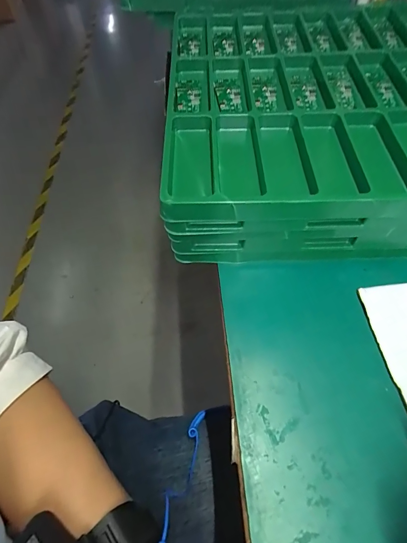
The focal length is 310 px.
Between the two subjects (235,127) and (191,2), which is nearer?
(235,127)

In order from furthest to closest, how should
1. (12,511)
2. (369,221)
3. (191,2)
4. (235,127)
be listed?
(191,2) > (235,127) > (369,221) > (12,511)

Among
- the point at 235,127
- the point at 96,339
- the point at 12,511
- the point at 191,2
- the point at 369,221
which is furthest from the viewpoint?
the point at 96,339

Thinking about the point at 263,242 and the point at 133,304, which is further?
the point at 133,304

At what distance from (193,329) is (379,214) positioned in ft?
2.80

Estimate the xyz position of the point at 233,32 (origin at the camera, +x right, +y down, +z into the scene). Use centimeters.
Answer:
(4.2, -32.8, 42.7)

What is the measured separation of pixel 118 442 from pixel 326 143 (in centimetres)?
40.3

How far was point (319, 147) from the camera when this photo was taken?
0.33 meters

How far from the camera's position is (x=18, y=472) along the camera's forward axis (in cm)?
21.9

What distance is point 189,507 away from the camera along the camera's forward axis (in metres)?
0.33

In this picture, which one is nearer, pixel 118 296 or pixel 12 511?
pixel 12 511

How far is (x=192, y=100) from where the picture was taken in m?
0.34

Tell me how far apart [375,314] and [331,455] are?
122mm

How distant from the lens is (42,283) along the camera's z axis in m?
1.18

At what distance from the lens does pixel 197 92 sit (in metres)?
0.34

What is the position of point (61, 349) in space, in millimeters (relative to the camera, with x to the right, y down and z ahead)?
(-508, 278, 1107)

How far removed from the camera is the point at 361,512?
0.20 meters

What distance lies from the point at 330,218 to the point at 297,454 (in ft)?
0.60

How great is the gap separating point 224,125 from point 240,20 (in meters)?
0.23

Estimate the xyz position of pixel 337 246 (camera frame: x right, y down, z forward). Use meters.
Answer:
(0.127, -0.023, 0.294)

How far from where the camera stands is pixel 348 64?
374mm

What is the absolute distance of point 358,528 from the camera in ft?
0.66

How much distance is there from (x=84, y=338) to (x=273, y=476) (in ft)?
3.37
